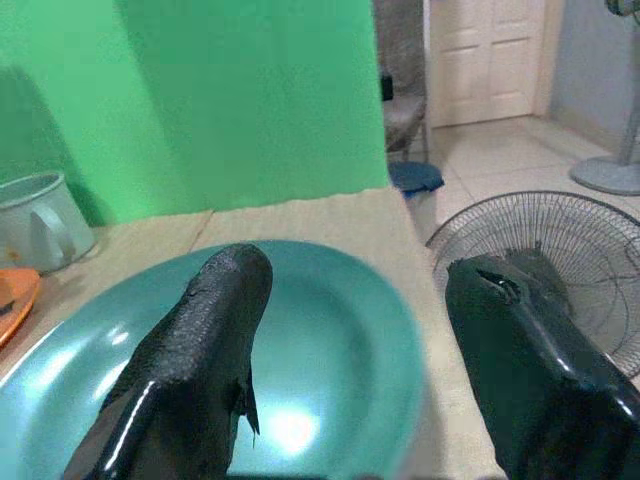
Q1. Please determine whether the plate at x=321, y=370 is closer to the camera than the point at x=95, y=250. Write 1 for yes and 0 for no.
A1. 1

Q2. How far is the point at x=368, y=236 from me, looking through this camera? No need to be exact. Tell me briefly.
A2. Its depth is about 14 inches.

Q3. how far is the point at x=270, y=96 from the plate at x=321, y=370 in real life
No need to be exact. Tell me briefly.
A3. About 11 inches, straight-line.

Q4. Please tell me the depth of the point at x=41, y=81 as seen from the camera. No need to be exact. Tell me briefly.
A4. Somewhere near 16 inches.

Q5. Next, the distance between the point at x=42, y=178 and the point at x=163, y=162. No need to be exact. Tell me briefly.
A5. ~5 inches

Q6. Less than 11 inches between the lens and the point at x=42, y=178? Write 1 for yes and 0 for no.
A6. 0

